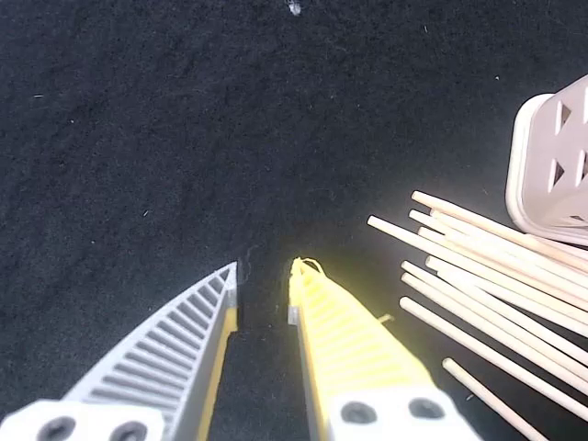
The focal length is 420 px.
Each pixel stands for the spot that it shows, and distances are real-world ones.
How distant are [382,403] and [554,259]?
17.6 centimetres

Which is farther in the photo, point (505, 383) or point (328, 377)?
point (505, 383)

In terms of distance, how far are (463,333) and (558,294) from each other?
2.03 inches

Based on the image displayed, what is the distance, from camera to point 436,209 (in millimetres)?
205

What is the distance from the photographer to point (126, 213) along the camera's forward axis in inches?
7.72

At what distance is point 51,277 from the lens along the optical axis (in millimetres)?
192

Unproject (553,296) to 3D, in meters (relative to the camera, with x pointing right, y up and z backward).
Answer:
(0.132, -0.039, -0.204)

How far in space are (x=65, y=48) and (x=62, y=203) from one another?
7.5cm

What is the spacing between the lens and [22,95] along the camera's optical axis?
0.198m

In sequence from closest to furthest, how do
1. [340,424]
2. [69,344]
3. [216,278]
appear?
[340,424], [216,278], [69,344]

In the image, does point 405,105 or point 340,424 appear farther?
point 405,105

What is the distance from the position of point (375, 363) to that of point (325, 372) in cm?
1.1

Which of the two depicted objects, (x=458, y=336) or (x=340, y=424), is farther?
(x=458, y=336)

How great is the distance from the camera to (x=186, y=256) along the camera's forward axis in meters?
0.197

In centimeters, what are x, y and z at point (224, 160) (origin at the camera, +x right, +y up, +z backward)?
(-2.8, 2.7, -20.1)

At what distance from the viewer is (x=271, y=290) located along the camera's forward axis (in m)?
0.198

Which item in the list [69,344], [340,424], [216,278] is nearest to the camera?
[340,424]

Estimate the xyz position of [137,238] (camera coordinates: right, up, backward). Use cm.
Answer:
(-6.8, -1.1, -19.6)

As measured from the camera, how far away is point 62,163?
196 millimetres

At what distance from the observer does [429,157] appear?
0.681ft

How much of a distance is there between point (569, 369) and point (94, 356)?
0.224 m

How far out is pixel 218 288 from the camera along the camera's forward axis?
0.122 meters

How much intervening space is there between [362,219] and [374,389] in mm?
127
